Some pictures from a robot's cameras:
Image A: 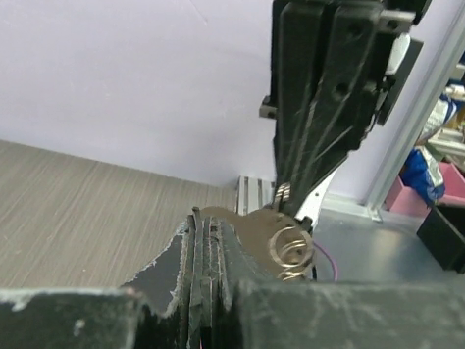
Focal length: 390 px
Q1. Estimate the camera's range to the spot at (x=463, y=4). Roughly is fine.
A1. Around 647 millimetres

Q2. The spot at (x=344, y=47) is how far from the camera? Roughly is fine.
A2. Around 208 millimetres

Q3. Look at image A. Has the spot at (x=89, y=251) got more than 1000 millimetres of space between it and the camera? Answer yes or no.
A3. No

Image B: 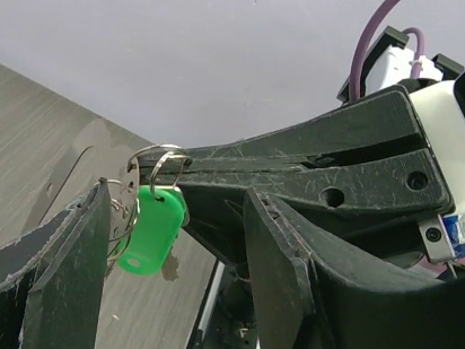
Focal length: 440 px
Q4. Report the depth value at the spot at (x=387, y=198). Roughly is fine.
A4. Around 178 millimetres

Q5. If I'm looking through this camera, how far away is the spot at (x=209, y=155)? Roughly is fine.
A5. Around 176 millimetres

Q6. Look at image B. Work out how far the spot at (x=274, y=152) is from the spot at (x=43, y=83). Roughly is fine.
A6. Around 776 millimetres

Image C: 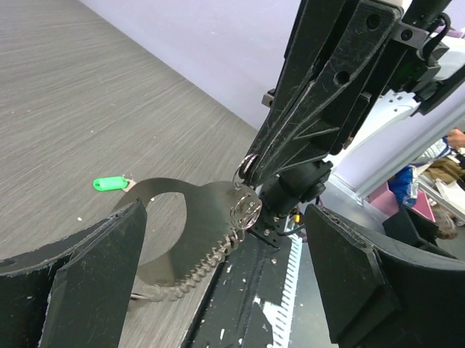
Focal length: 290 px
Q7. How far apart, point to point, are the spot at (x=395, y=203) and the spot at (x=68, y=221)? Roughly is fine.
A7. Around 807 millimetres

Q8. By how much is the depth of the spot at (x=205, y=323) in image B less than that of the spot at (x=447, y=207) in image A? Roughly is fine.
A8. 174 millimetres

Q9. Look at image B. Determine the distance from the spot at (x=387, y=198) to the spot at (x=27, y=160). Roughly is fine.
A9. Around 619 millimetres

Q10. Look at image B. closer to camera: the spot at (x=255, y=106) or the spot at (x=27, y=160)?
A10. The spot at (x=27, y=160)

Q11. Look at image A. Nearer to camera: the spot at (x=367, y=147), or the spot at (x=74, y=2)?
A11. The spot at (x=74, y=2)

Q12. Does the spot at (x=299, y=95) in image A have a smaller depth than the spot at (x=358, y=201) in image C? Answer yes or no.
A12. Yes

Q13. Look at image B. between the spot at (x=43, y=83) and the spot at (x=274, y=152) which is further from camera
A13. The spot at (x=43, y=83)

